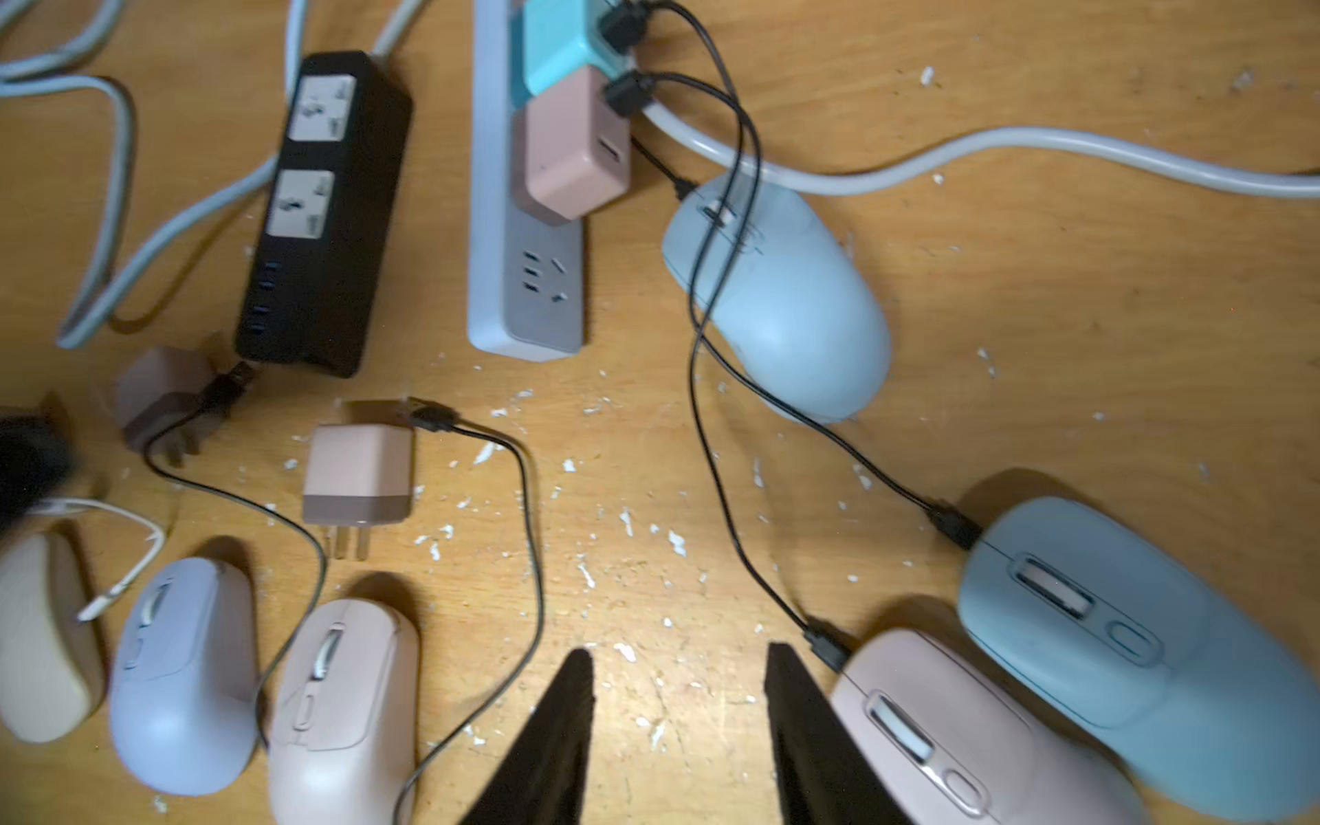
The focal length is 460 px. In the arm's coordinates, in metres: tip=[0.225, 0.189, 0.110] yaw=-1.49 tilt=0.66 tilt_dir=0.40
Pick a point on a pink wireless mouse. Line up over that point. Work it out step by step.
Pink wireless mouse: at (964, 757)
Going straight down, the gripper lands at: (737, 578)
Gap right in the image ≈ 0.073 m
Gap up in the image ≈ -0.043 m
Image right, in the arm's axes = (cos(yaw), sin(yaw)) = (cos(-1.49), sin(-1.49)) = (0.081, -0.997)
Image up, in the arm's axes = (-sin(yaw), cos(yaw)) = (0.997, 0.081)
Move = gap right × image right + gap up × image up = 0.073 × (0.081, -0.997) + (-0.043) × (0.997, 0.081) = (-0.037, -0.076) m
Goal = tip + move = (0.225, 0.189) + (-0.037, -0.076) = (0.188, 0.113) m
Distance to move = √((-0.037)² + (-0.076)²) = 0.085 m
Lined up already (within 0.02 m)? 0.085 ≥ 0.02, so no
